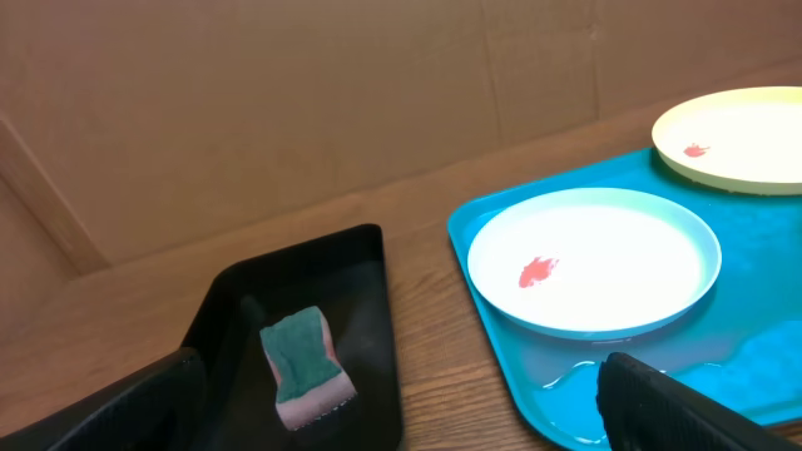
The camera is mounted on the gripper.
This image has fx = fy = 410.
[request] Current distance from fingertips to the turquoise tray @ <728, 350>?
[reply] 25.2 centimeters.
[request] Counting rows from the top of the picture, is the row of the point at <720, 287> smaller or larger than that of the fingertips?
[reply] Smaller.
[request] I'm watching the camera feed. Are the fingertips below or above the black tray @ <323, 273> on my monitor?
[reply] Below.
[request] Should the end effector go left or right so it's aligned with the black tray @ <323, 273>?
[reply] Left.
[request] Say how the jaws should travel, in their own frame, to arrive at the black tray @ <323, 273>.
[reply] Left: 8.4 centimeters, then down: 16.6 centimeters, then forward: 30.0 centimeters.
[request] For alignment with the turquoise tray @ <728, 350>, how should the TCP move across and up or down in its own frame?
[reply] Right: 19.9 centimeters, then down: 10.3 centimeters.
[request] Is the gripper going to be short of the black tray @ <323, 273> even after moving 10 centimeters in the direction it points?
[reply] Yes.
